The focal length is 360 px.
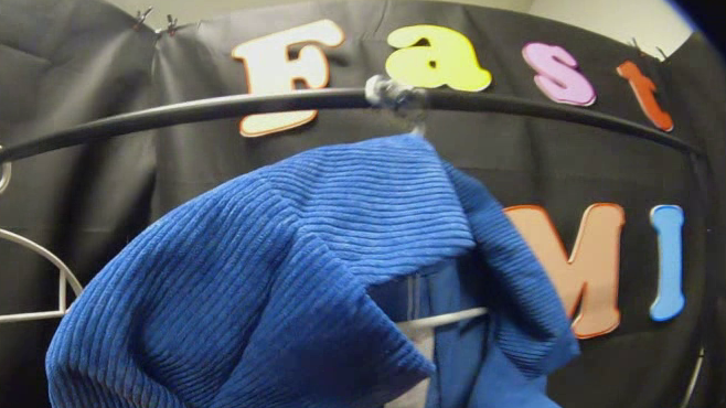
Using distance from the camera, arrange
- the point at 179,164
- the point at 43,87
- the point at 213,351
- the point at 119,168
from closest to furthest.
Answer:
1. the point at 213,351
2. the point at 43,87
3. the point at 119,168
4. the point at 179,164

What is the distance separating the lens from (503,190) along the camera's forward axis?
0.653 meters

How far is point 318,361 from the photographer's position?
0.402 feet

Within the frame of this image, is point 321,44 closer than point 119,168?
No

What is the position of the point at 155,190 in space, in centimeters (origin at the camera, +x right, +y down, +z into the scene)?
(-40.6, -4.3, 61.4)

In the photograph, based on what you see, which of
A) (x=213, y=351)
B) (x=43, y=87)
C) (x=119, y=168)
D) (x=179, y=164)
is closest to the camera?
(x=213, y=351)

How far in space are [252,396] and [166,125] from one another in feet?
0.679

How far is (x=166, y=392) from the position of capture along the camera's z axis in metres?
0.098

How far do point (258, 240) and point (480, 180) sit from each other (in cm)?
60.6

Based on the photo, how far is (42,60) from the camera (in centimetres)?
38.7

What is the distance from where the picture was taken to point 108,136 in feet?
0.680

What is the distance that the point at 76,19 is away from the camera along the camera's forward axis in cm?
46.2

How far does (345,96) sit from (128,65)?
2.290 ft

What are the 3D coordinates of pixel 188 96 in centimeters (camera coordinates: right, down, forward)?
(-37.1, -29.4, 70.1)

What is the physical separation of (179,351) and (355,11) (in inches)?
35.31

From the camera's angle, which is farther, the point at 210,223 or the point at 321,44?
the point at 321,44

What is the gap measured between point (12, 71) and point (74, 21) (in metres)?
0.224

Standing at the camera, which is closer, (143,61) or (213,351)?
(213,351)

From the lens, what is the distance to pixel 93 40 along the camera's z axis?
20.37 inches

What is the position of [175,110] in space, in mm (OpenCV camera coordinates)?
(-123, -79, 213)

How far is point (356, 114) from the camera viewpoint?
26.52 inches

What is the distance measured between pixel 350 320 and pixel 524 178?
25.48 inches

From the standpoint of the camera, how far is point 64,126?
16.81 inches
